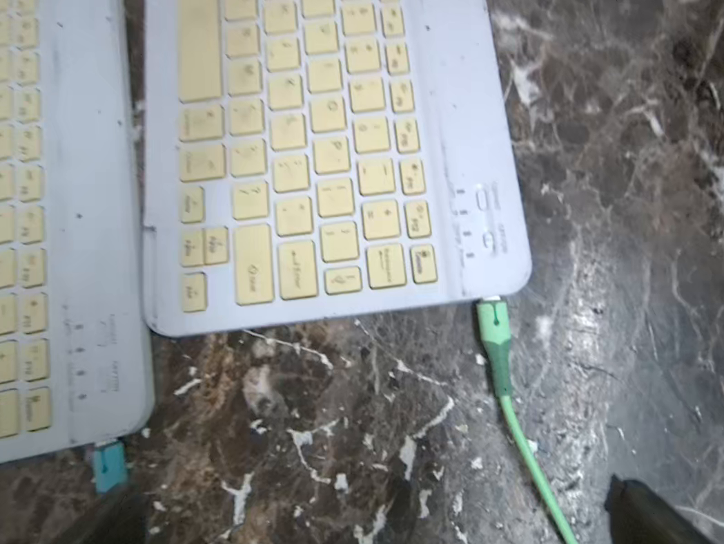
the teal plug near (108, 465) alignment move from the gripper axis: 3.8 in to the left and 2.1 in down
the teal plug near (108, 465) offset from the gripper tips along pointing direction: 2.0 in
